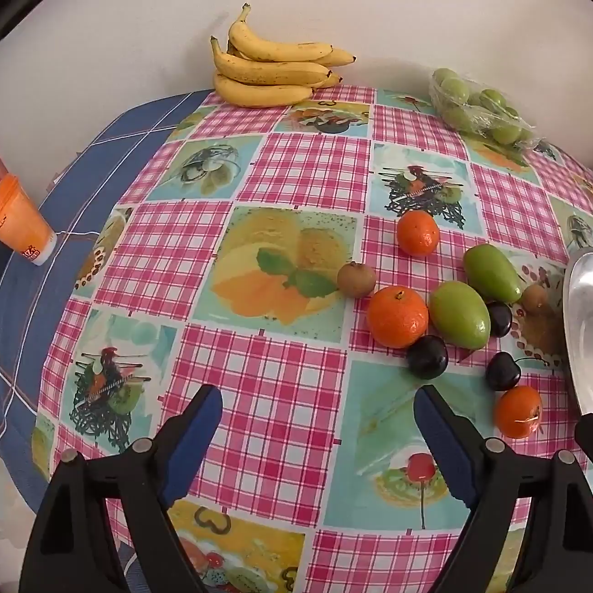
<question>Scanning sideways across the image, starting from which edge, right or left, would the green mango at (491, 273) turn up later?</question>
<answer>left</answer>
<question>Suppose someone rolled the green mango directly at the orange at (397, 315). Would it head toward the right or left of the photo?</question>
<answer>left</answer>
